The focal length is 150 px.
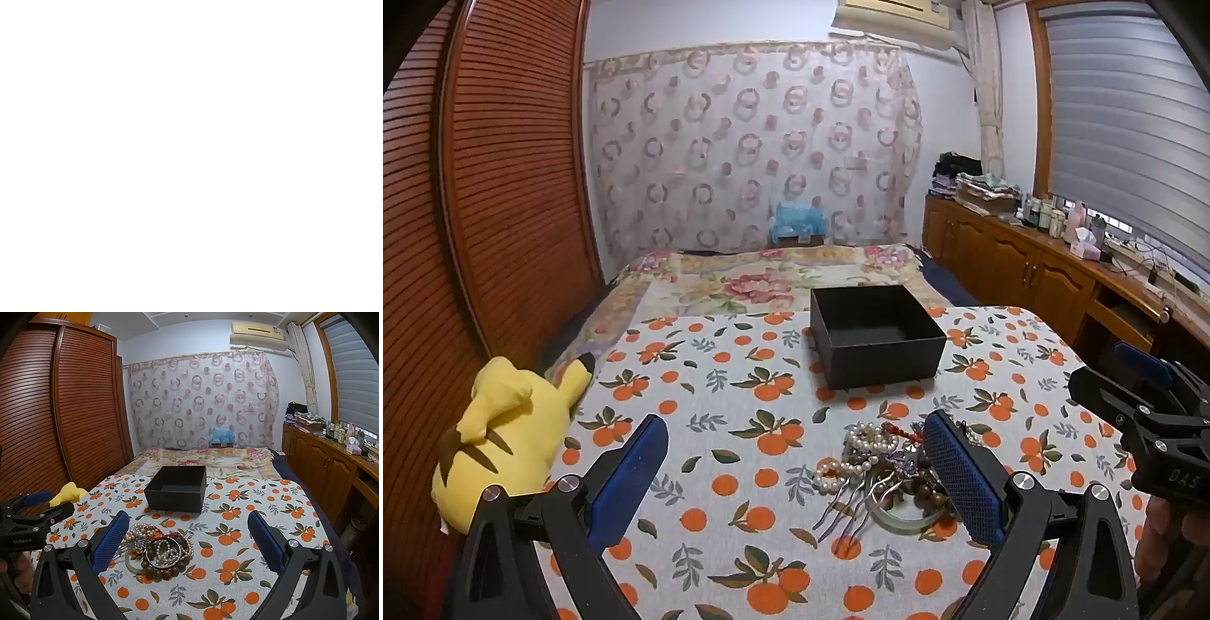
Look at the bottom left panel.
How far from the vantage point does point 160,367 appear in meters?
1.795

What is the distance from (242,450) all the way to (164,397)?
1.424 meters

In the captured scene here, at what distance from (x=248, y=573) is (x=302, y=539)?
13.4 centimetres

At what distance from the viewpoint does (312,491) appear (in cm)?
113.9

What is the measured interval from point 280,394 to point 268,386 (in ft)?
0.750

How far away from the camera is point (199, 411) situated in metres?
2.031

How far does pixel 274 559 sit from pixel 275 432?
92.75 inches

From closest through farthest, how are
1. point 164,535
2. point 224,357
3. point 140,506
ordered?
point 164,535, point 140,506, point 224,357

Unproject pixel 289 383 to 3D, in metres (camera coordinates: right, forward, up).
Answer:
(1.528, 1.504, 1.334)

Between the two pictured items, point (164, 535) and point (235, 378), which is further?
point (235, 378)

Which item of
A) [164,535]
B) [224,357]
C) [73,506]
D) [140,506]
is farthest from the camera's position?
[224,357]

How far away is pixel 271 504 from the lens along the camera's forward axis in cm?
30.4

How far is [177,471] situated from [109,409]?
115.4cm

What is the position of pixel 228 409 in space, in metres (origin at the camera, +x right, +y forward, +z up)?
(0.589, 1.951, 0.908)

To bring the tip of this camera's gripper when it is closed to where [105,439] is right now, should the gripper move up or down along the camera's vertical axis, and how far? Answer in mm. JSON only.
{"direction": "up", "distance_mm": 321}

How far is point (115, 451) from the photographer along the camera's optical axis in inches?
49.77

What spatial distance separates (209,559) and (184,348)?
8.077 ft

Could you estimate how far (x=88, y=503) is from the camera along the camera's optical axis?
372 mm

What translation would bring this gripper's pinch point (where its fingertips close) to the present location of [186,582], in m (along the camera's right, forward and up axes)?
(-0.004, 0.047, -0.130)

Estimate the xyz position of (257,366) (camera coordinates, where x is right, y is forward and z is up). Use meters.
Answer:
(1.001, 1.532, 1.523)

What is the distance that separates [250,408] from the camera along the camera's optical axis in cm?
184.2

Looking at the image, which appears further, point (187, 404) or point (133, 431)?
point (133, 431)

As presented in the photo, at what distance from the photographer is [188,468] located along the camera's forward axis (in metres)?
0.407

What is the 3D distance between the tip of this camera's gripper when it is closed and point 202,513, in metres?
0.196

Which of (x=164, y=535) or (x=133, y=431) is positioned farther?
(x=133, y=431)

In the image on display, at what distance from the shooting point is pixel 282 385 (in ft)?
5.117

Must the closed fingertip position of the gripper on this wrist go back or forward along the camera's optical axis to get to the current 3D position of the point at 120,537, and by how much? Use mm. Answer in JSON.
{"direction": "back", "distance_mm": 40}
